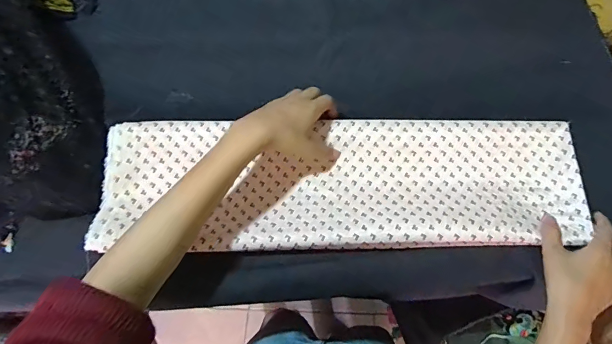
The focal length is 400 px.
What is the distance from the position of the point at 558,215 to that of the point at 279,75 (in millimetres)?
423

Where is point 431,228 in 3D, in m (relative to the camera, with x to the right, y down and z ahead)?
(0.146, 0.065, 0.451)

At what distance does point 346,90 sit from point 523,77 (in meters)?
0.267

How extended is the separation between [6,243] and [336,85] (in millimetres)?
448

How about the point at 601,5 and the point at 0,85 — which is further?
the point at 601,5

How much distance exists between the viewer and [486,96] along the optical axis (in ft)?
1.902

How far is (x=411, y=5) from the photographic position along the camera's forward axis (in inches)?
23.38

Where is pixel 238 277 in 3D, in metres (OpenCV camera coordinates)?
(-0.077, 0.125, 0.492)

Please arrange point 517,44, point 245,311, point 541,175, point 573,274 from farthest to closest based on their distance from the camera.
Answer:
point 245,311
point 517,44
point 541,175
point 573,274

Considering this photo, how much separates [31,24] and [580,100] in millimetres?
733

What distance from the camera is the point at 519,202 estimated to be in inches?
18.54

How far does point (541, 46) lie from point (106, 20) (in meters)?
0.649

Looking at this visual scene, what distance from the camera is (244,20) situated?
61.8 centimetres

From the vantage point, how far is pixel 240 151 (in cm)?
42.9

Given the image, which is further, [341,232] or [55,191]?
[55,191]

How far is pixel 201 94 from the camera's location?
594mm

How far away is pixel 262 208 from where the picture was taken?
495 millimetres

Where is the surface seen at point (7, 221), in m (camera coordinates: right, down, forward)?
(-0.342, 0.056, 0.510)

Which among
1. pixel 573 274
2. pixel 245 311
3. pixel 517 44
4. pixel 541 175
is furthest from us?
pixel 245 311

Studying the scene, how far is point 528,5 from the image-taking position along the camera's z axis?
22.59 inches

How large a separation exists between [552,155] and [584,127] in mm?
103

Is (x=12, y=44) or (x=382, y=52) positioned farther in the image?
(x=382, y=52)

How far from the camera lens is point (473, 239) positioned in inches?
17.57
